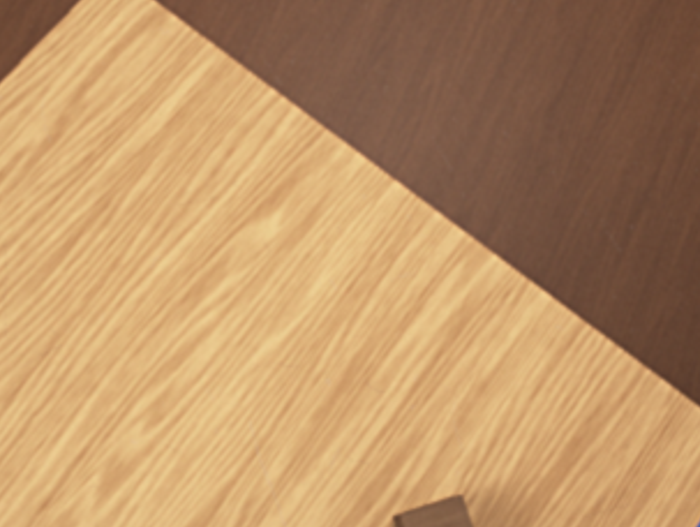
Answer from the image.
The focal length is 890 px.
Question: I need to know if pixel (271, 329) is closer than 20 centimetres to the camera.
Answer: No.

Question: I need to know if pixel (158, 269) is closer than 55 centimetres to the camera.
Answer: Yes.

Question: I need to know if pixel (648, 52) is closer than 70 centimetres to the camera.
Answer: No.

Question: I need to know if pixel (241, 229) is closer than 100 centimetres to the camera.
Answer: Yes.

Question: I need to know if pixel (671, 373) is closer than 90 centimetres to the camera.
Answer: No.

